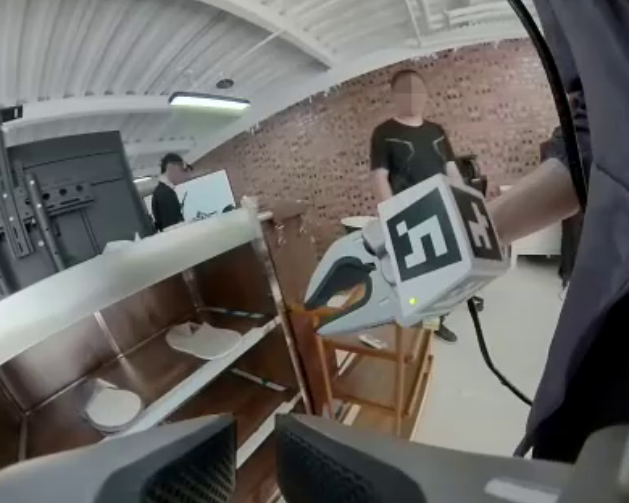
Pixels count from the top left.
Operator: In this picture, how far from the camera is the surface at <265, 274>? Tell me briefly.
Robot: Around 0.614 meters.
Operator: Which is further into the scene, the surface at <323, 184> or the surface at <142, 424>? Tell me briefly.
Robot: The surface at <323, 184> is farther.
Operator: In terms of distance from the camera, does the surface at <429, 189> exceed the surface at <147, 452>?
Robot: Yes
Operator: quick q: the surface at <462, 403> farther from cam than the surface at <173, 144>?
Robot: No
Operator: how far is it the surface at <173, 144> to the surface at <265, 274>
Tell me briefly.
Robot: I'd say 4.939 meters.
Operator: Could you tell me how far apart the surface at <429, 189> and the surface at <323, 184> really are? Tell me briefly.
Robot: Around 3.647 meters, point to point.
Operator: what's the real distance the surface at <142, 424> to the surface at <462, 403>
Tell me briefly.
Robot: It comes to 1.376 meters.
